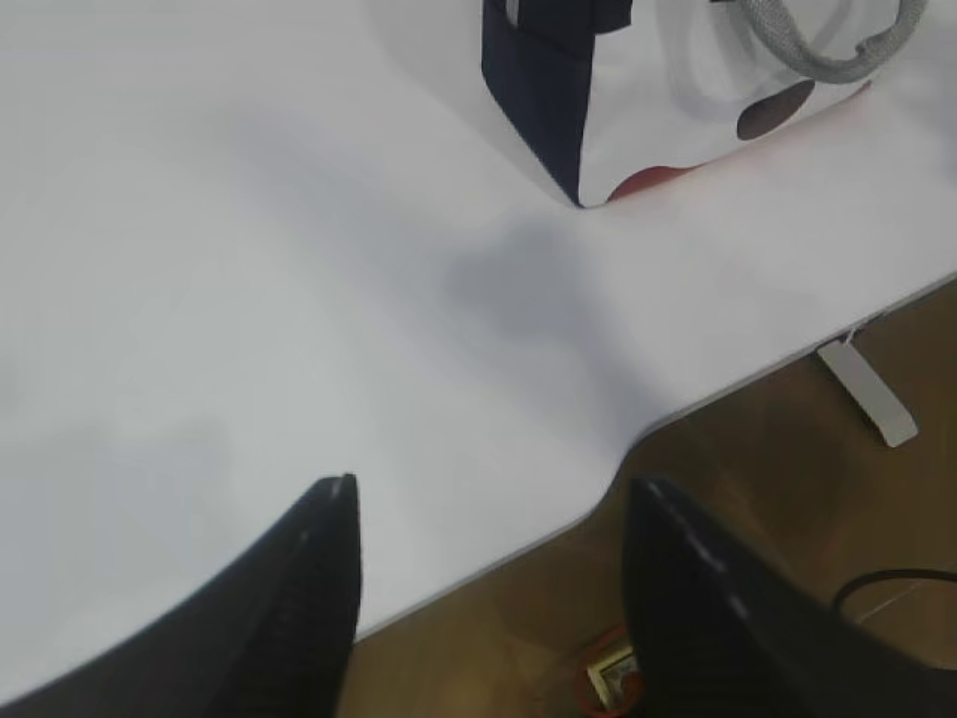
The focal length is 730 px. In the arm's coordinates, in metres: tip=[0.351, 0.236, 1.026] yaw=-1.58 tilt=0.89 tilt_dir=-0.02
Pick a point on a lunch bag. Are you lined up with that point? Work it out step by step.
Lunch bag: pixel (672, 106)
Going straight down, the gripper lands at: (473, 679)
Error right in the picture ≈ 0.106 m
Error up in the picture ≈ 0.288 m
Picture right, in the arm's axes = (cos(yaw), sin(yaw)) = (cos(-1.58), sin(-1.58)) = (-0.009, -1.000)
Picture up, in the arm's axes = (-sin(yaw), cos(yaw)) = (1.000, -0.009)
Move = error right * picture right + error up * picture up = 0.106 * (-0.009, -1.000) + 0.288 * (1.000, -0.009) = (0.287, -0.109) m
Goal = tip + move = (0.351, 0.236) + (0.287, -0.109) = (0.638, 0.127) m
Distance to move = sqrt(0.287^2 + (-0.109)^2) = 0.307 m
Lined up (within 0.02 m)? 0.307 >= 0.02, so no
